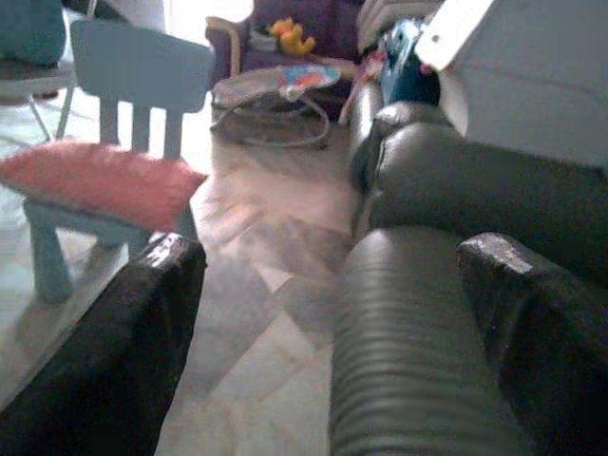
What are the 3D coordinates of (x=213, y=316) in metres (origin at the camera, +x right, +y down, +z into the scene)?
(-0.243, 0.248, 1.023)

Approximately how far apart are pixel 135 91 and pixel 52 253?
0.44 metres

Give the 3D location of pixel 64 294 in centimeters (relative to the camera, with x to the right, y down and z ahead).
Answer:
(-61.6, 18.4, 98.4)

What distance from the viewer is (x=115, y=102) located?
0.99m

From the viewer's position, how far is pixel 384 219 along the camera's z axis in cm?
69.1

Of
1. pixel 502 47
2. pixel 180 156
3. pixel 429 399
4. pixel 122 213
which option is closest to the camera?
pixel 429 399

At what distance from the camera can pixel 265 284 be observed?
1147 millimetres

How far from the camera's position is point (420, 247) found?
626 mm

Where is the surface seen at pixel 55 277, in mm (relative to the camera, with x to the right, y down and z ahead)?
(-620, 136, 956)

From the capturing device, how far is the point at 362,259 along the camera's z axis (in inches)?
25.93

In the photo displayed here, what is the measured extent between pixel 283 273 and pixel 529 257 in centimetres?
113.3

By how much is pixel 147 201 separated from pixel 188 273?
0.81 metres

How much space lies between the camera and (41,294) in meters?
0.98

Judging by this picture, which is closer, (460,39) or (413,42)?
(460,39)

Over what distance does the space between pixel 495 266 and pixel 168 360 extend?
0.07 m

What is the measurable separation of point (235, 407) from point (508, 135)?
0.78 metres

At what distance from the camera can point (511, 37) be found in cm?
60.4

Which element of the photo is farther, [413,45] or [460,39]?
[413,45]

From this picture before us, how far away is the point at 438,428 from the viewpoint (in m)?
0.39

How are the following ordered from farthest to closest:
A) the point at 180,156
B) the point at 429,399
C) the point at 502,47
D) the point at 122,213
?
the point at 180,156
the point at 122,213
the point at 502,47
the point at 429,399

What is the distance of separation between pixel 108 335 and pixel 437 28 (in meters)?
0.95

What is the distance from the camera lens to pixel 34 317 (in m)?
0.93

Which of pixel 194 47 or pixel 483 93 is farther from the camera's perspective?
pixel 194 47
